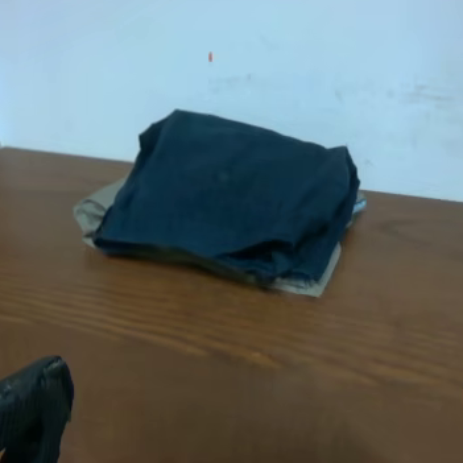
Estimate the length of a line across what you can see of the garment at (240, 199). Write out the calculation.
Physical span: about 24.9 cm
Endpoints: (128, 178), (348, 221)
Span in pixels = sqrt((348 - 128)^2 + (221 - 178)^2) = 224 px
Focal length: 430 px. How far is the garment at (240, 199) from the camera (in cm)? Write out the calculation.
Distance = focal length * physical span / span in pixels = 430 * 24.9 / 224 = 47.8 cm
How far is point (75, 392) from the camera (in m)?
0.309
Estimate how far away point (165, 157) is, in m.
0.475
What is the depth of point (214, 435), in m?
0.287
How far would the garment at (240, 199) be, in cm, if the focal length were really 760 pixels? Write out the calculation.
Distance = focal length * physical span / span in pixels = 760 * 24.9 / 224 = 84.5 cm
